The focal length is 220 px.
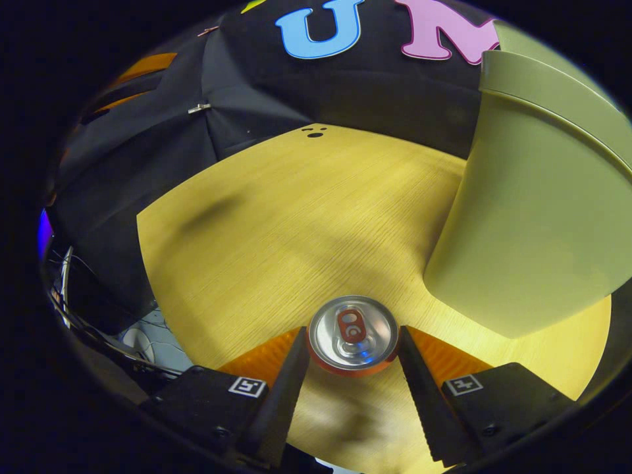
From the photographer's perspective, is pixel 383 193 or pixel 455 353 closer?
pixel 455 353

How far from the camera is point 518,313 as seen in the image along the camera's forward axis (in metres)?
0.112

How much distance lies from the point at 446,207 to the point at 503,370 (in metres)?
0.330

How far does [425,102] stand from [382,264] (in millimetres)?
480

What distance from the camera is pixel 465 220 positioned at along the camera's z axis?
12.6 centimetres

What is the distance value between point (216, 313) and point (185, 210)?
1.028ft

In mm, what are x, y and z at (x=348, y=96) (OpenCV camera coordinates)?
(76, -498, 515)

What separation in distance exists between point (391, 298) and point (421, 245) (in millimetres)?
100

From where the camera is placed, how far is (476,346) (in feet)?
0.481

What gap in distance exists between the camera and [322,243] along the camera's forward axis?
291 mm

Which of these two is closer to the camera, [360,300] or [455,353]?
[455,353]

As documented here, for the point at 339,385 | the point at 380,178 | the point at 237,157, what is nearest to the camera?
the point at 339,385

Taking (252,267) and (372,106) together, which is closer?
(252,267)

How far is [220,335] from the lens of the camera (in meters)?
0.208

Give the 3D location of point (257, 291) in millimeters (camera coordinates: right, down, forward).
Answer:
(-75, 75, 248)

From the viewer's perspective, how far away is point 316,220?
0.328 metres

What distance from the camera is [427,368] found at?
73mm

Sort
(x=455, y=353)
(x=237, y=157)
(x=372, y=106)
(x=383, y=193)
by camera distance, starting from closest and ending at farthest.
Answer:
(x=455, y=353)
(x=383, y=193)
(x=372, y=106)
(x=237, y=157)

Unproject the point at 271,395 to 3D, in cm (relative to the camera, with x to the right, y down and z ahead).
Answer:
(-2.3, 7.4, 6.3)

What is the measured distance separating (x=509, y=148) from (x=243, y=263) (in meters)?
0.314

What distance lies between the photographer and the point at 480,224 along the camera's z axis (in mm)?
113

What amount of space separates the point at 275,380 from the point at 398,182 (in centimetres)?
40.5

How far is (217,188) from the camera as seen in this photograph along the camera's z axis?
0.462 metres
